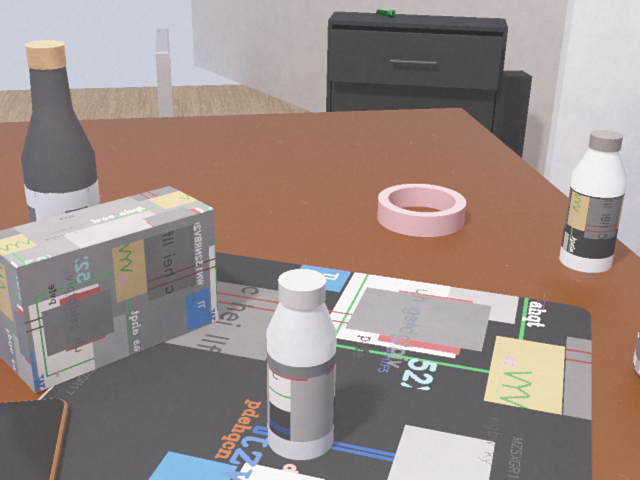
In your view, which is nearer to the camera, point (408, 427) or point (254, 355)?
point (408, 427)

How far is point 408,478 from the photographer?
541mm

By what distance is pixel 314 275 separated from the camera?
530mm

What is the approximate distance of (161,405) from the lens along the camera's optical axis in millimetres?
608

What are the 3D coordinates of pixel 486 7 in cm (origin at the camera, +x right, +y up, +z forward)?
(69.3, 96.8, 344.0)

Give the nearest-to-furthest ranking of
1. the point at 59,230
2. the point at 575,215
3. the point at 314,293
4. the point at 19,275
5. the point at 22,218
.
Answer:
the point at 314,293 < the point at 19,275 < the point at 59,230 < the point at 575,215 < the point at 22,218

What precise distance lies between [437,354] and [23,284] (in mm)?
326

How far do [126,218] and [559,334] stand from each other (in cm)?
37.6

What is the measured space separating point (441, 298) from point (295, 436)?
10.36 inches

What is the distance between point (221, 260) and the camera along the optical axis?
82.8 centimetres

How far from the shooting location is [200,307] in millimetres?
700

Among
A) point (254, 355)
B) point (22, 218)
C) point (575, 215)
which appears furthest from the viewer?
point (22, 218)

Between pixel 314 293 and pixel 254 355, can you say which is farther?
pixel 254 355

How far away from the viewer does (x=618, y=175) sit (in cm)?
78.5

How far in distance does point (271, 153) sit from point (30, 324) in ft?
1.927

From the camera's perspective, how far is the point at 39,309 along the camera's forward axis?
0.597 meters

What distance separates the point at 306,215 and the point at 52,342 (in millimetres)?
390

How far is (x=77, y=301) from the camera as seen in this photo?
61.6cm

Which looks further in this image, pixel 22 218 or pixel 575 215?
pixel 22 218

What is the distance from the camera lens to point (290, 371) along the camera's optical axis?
527 millimetres

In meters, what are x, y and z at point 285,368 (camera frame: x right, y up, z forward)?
(-0.022, -0.082, 0.527)

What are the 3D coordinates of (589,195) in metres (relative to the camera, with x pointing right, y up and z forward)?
(0.258, 0.043, 0.792)

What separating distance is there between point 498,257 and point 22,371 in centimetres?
47.3
